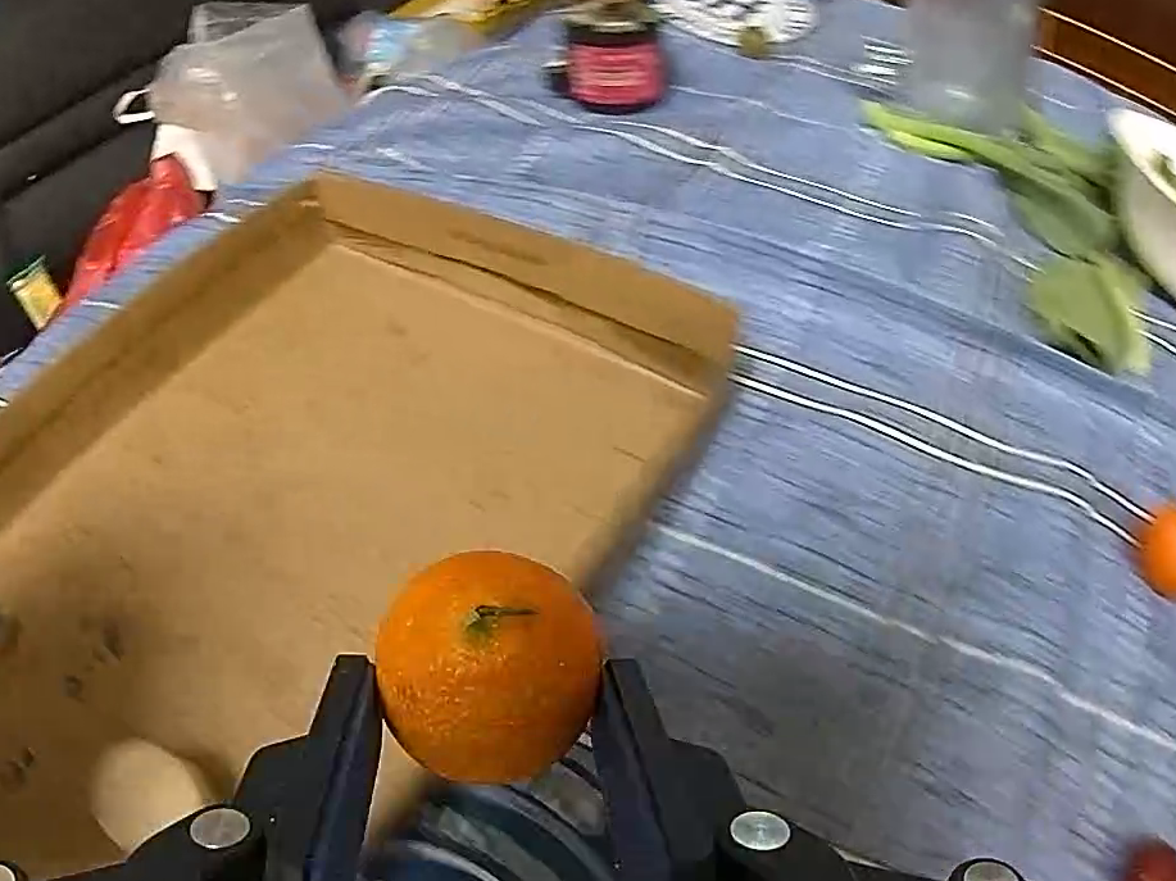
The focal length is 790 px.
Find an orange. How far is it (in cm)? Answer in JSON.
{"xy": [487, 667], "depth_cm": 10.6}
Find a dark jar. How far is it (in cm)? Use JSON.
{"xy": [616, 57], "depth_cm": 37.7}
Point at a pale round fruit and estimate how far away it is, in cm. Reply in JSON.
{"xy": [145, 789], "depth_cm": 17.5}
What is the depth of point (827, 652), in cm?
20.2
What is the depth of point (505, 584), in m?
0.114
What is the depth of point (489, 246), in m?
0.288
